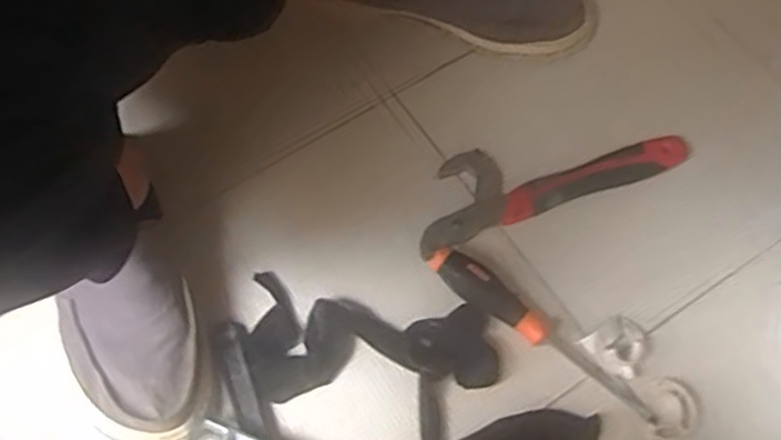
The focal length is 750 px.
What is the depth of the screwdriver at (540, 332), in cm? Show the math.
Edge pixels: (426, 262), (656, 416)
Physical size across the view ≈ 21.2 cm
Apparent size = √((656 - 426)² + (416 - 262)²) = 277 px
Depth = focal length × physical size / apparent size = 750 × 21.2 / 277 = 57.4 cm
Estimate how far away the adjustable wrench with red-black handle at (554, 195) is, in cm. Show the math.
Edge pixels: (419, 243), (688, 144)
Physical size across the view ≈ 24.5 cm
Apparent size = √((688 - 419)² + (243 - 144)²) = 287 px
Depth = focal length × physical size / apparent size = 750 × 24.5 / 287 = 64.0 cm
